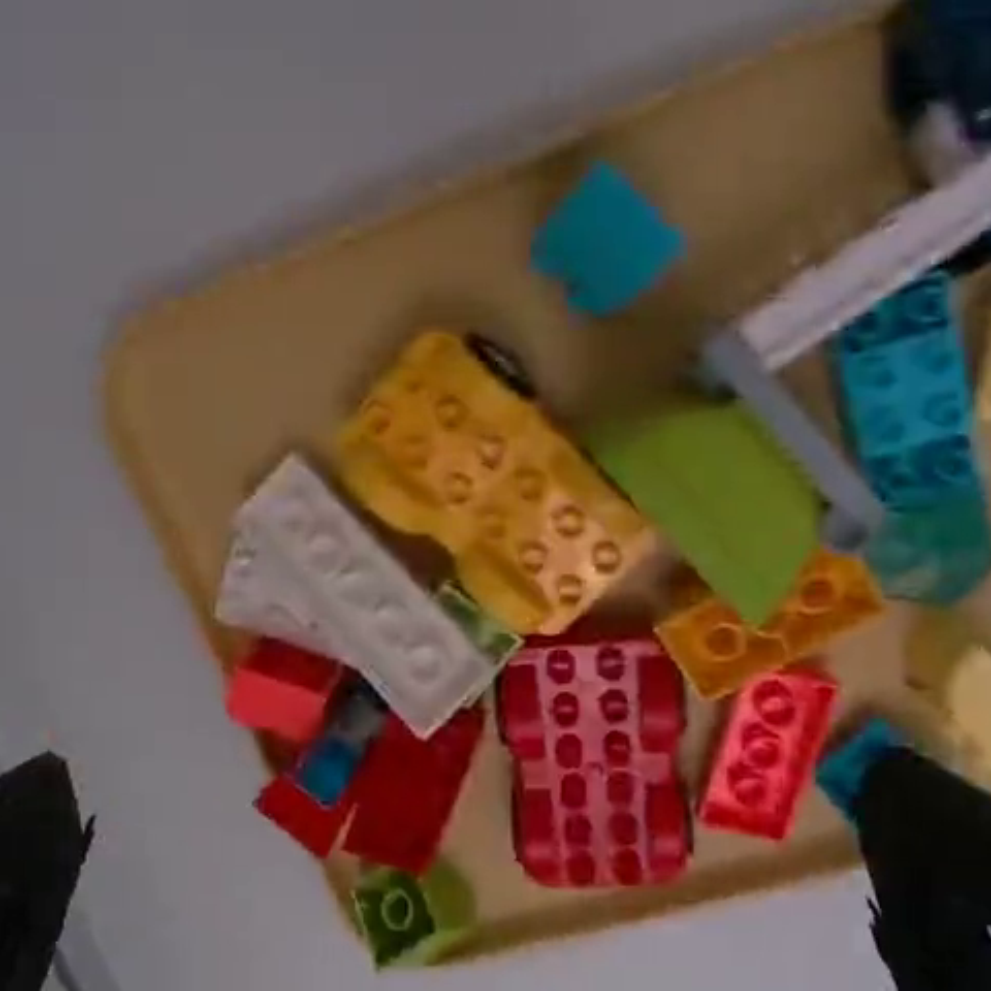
[request] How far do I need to slide sideways to line up with the tan rounded tray @ <236, 380>? Tell me briefly.
[reply] 79 millimeters left to line up with the tan rounded tray @ <236, 380>.
[request] fingertips to the yellow wheeled block @ <494, 486> under 91 millimeters? Answer yes or no.
[reply] No.
[request] So how far away from us is the tan rounded tray @ <236, 380> in this picture? Tell me briefly.
[reply] That's 270 millimeters.
[request] What is the distance that the fingertips are from the white brick @ <366, 595>? Tell me briefly.
[reply] roughly 167 millimeters
